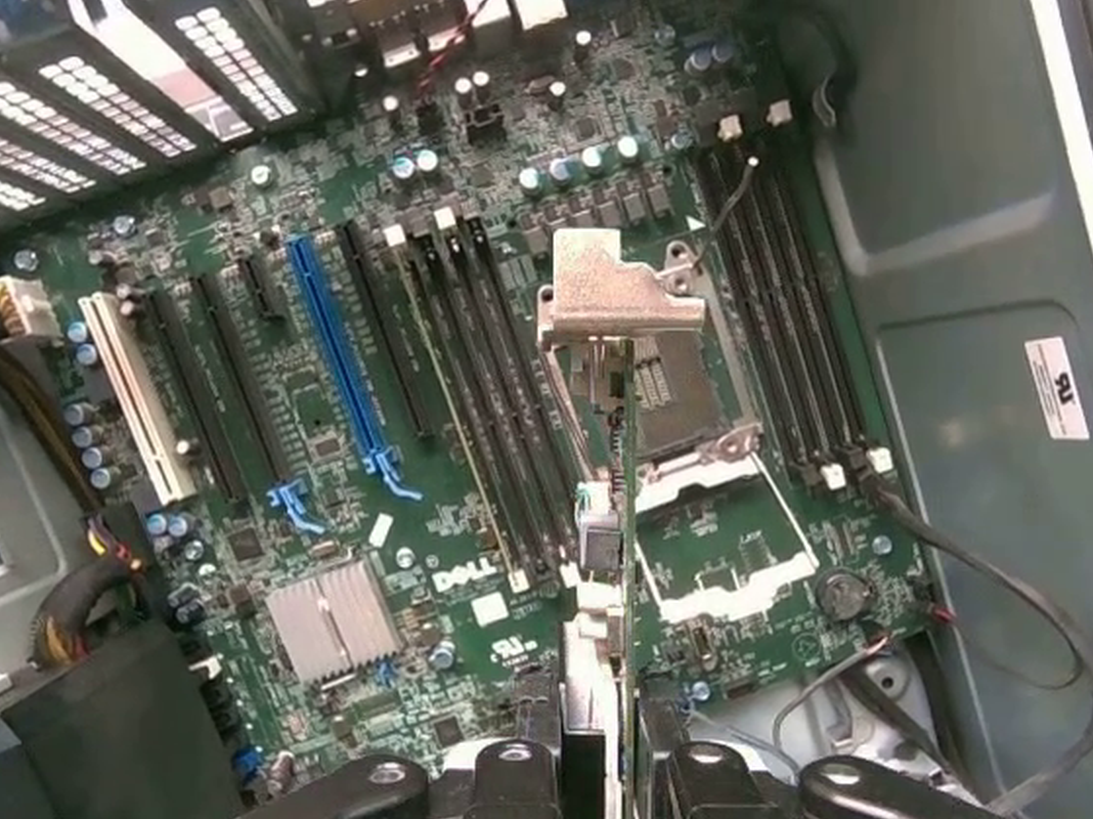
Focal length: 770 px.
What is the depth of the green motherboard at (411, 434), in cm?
31.9
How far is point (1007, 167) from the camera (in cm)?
21.2
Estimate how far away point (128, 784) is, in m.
0.246
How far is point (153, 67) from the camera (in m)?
0.230
